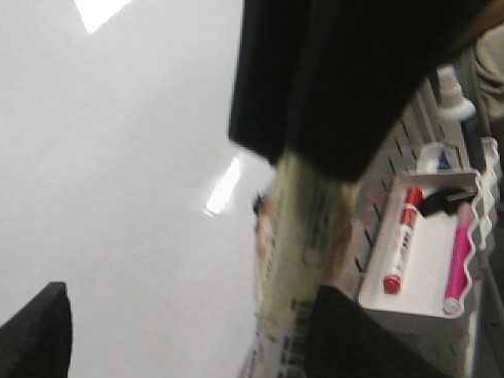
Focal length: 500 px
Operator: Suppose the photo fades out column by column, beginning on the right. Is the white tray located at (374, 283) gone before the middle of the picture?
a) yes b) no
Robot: a)
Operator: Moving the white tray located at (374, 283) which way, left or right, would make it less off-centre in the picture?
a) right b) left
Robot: b)
